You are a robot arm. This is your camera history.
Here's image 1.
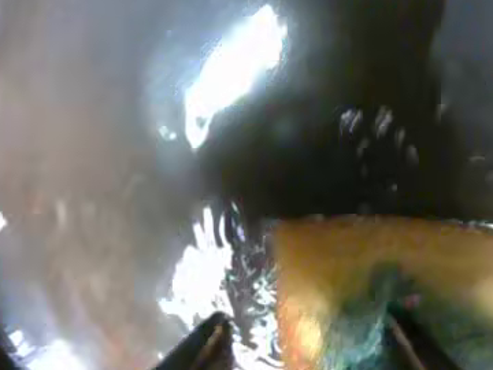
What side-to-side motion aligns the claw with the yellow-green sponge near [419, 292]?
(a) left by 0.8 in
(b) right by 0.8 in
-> (b)
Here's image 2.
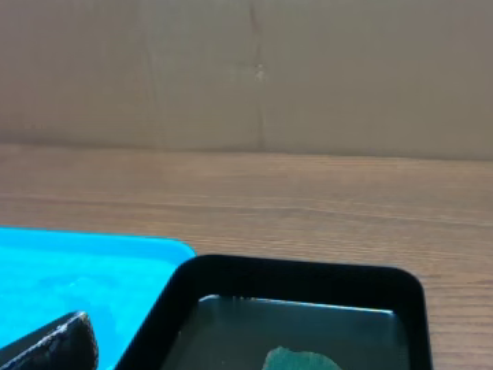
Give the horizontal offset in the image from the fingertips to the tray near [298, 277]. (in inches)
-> Left by 0.3 in
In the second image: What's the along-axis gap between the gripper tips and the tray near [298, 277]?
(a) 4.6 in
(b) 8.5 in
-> (b)
